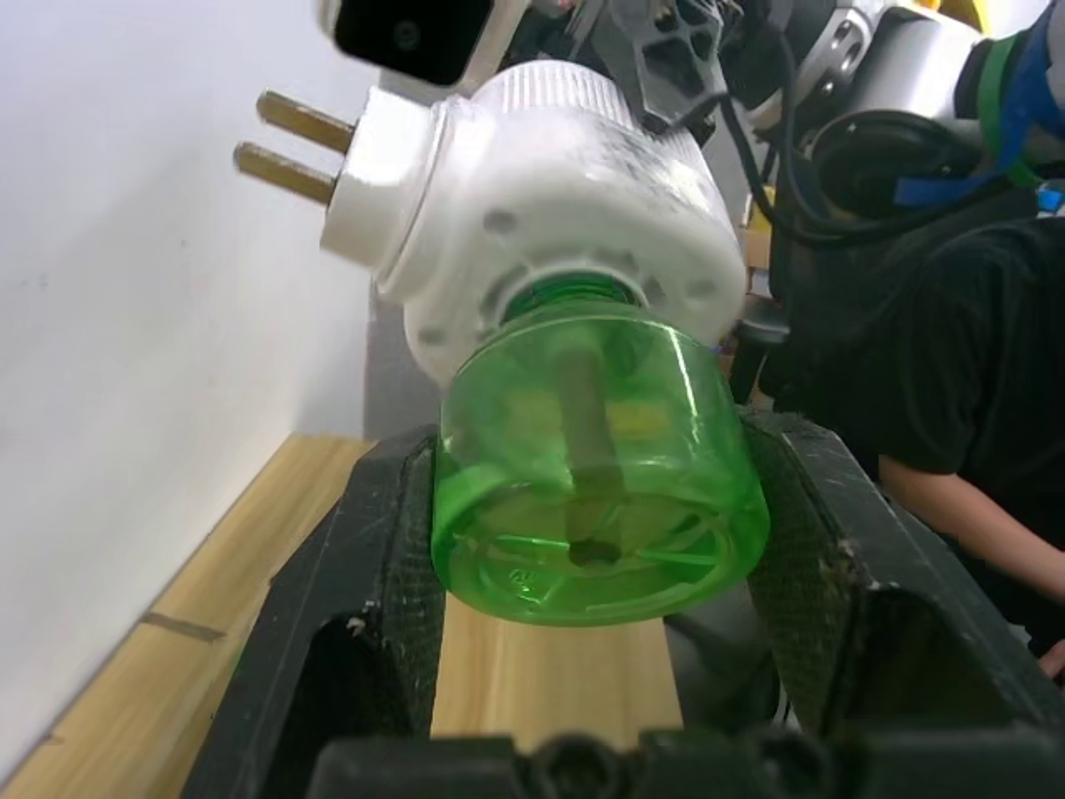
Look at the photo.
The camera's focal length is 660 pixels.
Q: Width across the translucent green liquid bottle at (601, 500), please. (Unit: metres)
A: 0.038 metres.
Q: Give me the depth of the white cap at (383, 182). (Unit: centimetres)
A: 10.2 centimetres.
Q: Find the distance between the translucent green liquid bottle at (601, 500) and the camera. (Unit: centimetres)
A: 7.5 centimetres.
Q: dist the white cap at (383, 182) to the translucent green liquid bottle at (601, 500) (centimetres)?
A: 6.1 centimetres.
